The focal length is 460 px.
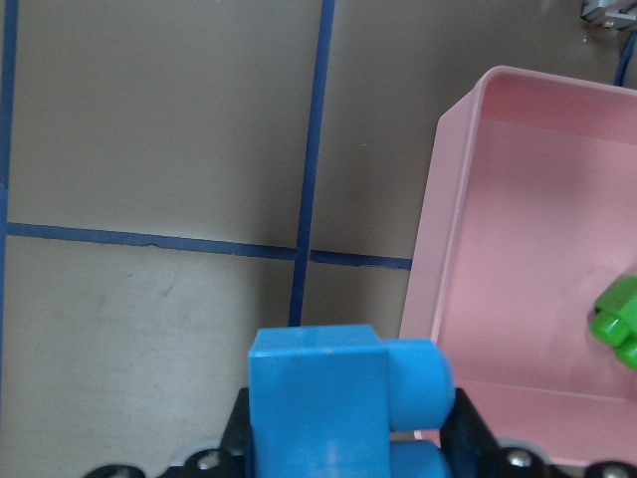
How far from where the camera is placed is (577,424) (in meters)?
0.36

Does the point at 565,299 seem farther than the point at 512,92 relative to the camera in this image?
Yes

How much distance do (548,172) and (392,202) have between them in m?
0.13

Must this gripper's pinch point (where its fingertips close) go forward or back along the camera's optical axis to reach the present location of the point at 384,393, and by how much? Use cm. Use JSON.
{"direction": "back", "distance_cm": 3.6}

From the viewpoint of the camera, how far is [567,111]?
1.067ft

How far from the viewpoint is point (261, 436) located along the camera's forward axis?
12.4cm

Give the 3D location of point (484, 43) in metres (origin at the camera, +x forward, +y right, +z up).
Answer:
(0.373, 0.132, 0.160)

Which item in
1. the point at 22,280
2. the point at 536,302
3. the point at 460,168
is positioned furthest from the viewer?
the point at 536,302

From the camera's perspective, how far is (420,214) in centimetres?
38.4

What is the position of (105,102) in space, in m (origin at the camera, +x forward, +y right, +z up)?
(0.359, -0.168, 0.108)

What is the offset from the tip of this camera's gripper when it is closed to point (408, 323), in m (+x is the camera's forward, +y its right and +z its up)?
(0.203, 0.056, -0.007)

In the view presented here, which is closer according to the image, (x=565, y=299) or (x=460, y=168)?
(x=460, y=168)

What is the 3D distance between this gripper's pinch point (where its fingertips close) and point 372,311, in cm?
23.2

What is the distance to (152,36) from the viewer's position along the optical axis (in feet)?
1.17

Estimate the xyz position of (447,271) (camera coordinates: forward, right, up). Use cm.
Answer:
(28.7, 7.8, -1.9)

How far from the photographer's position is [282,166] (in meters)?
0.37

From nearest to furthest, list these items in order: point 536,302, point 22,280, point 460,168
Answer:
point 460,168, point 22,280, point 536,302

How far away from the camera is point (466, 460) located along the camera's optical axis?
0.427 ft

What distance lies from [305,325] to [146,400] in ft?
0.48

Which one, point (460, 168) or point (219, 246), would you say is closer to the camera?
point (460, 168)

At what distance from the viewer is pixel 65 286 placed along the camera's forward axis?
1.220 feet

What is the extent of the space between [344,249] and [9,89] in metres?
0.29

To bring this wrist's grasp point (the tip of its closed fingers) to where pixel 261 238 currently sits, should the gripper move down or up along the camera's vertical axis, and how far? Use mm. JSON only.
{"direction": "up", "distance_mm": 59}

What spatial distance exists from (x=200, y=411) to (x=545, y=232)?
32.9 centimetres

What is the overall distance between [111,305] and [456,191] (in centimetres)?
28.2

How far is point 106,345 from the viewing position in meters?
0.38

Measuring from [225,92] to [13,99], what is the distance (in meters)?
0.16
